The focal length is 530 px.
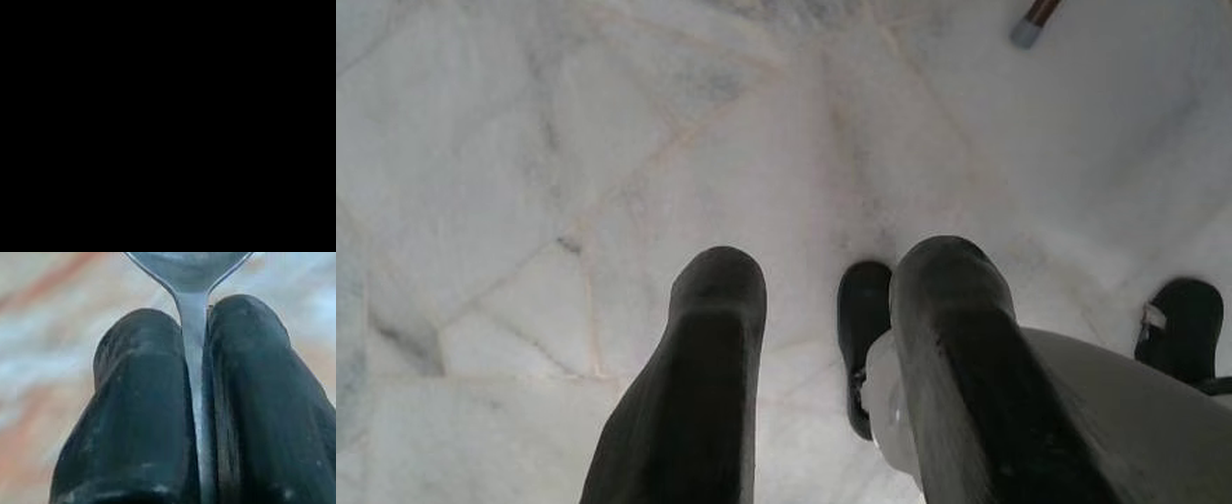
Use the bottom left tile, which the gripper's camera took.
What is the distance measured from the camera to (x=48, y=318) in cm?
38.7

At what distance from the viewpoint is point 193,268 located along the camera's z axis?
0.11 meters

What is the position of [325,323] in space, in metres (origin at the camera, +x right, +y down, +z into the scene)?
(0.129, -0.044, 0.426)

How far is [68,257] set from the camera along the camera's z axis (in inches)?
19.51

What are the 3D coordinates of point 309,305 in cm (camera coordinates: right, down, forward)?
(12.5, -6.4, 45.8)

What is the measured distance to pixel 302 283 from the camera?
50.3cm

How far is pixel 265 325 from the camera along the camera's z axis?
0.289ft

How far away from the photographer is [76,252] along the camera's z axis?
51.1 centimetres

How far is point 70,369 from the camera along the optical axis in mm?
329

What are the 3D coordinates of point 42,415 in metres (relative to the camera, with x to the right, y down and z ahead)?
(-0.069, 0.021, 0.287)

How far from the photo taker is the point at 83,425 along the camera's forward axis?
79 mm

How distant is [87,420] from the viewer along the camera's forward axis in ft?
0.26
